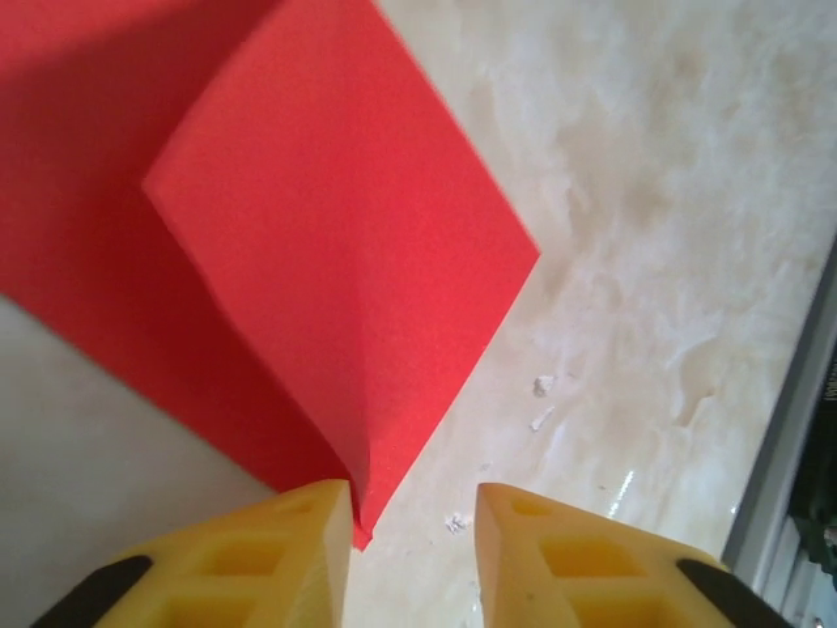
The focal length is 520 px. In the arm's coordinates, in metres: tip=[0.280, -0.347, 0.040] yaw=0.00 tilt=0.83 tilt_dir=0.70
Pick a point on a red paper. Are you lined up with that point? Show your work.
Red paper: pixel (330, 271)
Spot straight below the gripper: (344, 479)
Error right in the picture ~ -0.004 m
Error up in the picture ~ 0.044 m
Picture right, in the arm's axes = (cos(yaw), sin(yaw)) = (cos(0.00), sin(0.00)) = (1.000, 0.000)
Picture up, in the arm's axes = (-sin(yaw), cos(yaw)) = (0.000, 1.000)
Move = error right * picture right + error up * picture up = -0.004 * (1.000, 0.000) + 0.044 * (0.000, 1.000) = (-0.004, 0.044) m
New position = tip + move = (0.280, -0.347) + (-0.004, 0.044) = (0.276, -0.303) m
Distance to move = sqrt((-0.004)**2 + 0.044**2) = 0.044 m
Lined up (within 0.02 m)? 0.044 >= 0.02, so no
